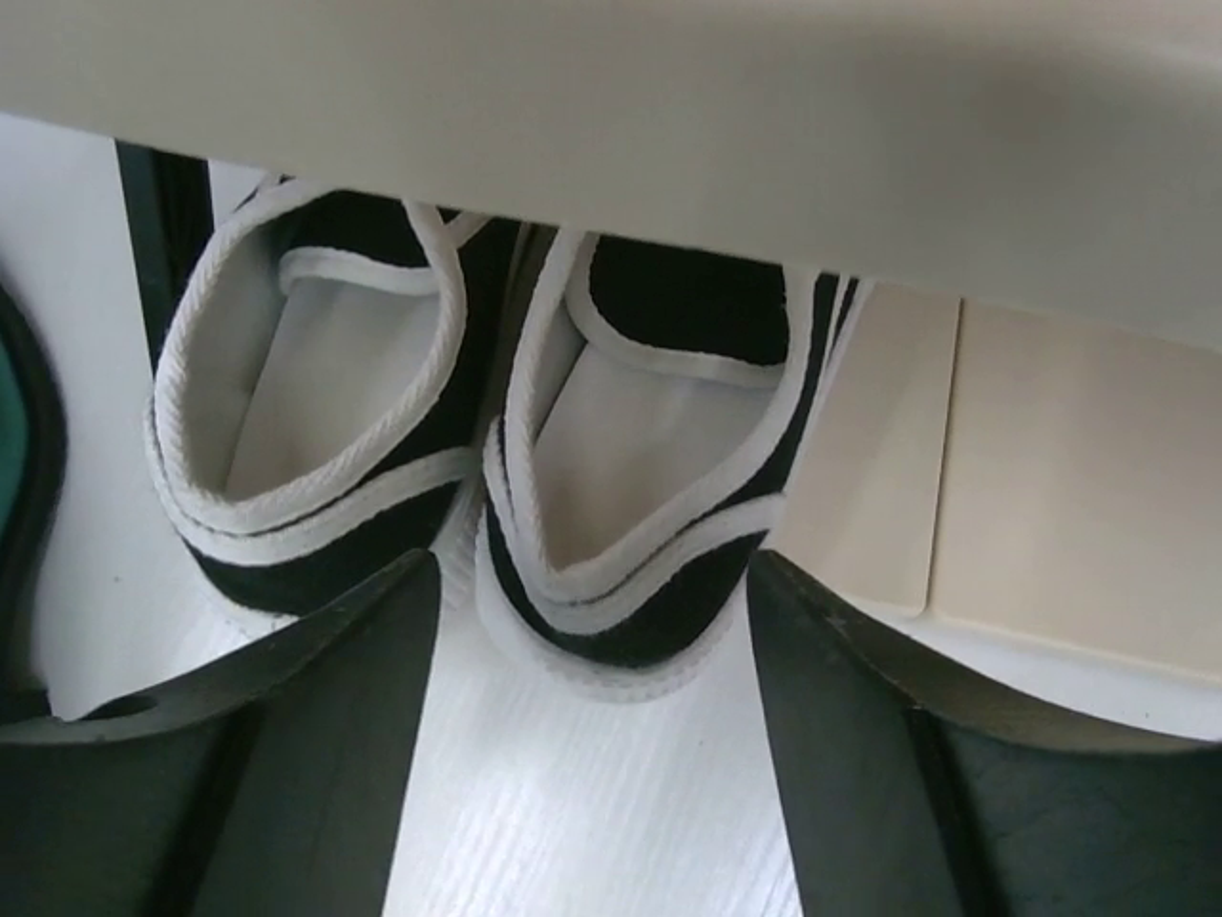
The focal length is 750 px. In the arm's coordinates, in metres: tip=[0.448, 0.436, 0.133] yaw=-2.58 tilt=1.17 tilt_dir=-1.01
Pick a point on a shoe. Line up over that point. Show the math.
Shoe: pixel (312, 428)
Spot straight below the gripper: (592, 566)
Gap right in the image ≈ -0.077 m
Gap up in the image ≈ 0.044 m
Image right, in the arm's axes = (cos(yaw), sin(yaw)) = (cos(-2.58), sin(-2.58)) = (-0.846, -0.533)
Image up, in the arm's axes = (-sin(yaw), cos(yaw)) = (0.533, -0.846)
Move = gap right · image right + gap up · image up = -0.077 · (-0.846, -0.533) + 0.044 · (0.533, -0.846) = (0.089, 0.004) m
Target = tip + move = (0.448, 0.436) + (0.089, 0.004) = (0.537, 0.440) m
Distance to move = √(0.089² + 0.004²) = 0.089 m
Already lined up (within 0.02 m)? 0.089 ≥ 0.02, so no
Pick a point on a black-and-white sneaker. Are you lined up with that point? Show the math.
Black-and-white sneaker: pixel (673, 367)
Spot straight below the gripper: (592, 566)
Gap right in the image ≈ 0.018 m
Gap up in the image ≈ 0.048 m
Image right, in the arm's axes = (cos(yaw), sin(yaw)) = (cos(-2.58), sin(-2.58)) = (-0.846, -0.533)
Image up, in the arm's axes = (-sin(yaw), cos(yaw)) = (0.533, -0.846)
Move = gap right · image right + gap up · image up = 0.018 · (-0.846, -0.533) + 0.048 · (0.533, -0.846) = (0.010, -0.050) m
Target = tip + move = (0.448, 0.436) + (0.010, -0.050) = (0.458, 0.386) m
Distance to move = √(0.010² + (-0.050)²) = 0.051 m
Lined up (within 0.02 m)? 0.051 ≥ 0.02, so no
